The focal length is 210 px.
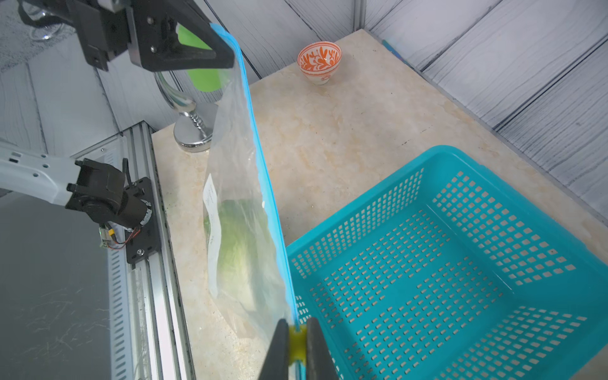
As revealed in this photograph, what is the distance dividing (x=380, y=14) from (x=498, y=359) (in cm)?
71.2

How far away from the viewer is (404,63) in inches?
22.09

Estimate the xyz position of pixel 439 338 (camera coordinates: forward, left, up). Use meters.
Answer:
(0.304, -0.200, -0.184)

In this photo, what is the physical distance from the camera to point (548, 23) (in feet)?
1.071

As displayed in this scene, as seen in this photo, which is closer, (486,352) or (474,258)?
(486,352)

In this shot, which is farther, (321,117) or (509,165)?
(321,117)

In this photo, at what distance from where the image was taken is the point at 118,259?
1.512 ft

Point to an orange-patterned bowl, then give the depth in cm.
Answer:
(319,62), 54.5 cm

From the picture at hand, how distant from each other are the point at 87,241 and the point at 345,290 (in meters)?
0.589

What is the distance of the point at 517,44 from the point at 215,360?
716mm

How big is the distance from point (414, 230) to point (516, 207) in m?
0.134

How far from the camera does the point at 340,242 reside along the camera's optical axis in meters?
0.345

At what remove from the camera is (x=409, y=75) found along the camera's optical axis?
53.9cm

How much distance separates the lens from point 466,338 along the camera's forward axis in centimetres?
29.5

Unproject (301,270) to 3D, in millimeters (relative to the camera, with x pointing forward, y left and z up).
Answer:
(339, -3, -104)

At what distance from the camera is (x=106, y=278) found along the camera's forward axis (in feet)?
1.465

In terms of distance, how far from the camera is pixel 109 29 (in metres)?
0.163

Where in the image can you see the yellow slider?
(296, 340)

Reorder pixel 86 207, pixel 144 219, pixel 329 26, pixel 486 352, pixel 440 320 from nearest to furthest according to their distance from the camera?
pixel 486 352 → pixel 440 320 → pixel 86 207 → pixel 144 219 → pixel 329 26
